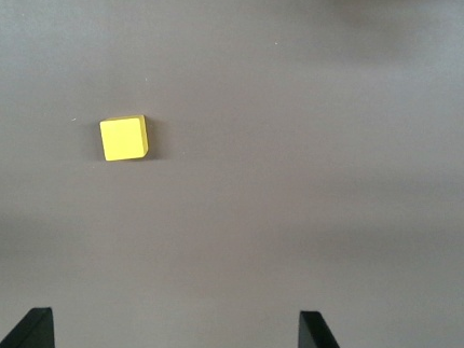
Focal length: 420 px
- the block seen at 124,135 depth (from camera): 51.2 centimetres
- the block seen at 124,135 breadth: 5.3 centimetres
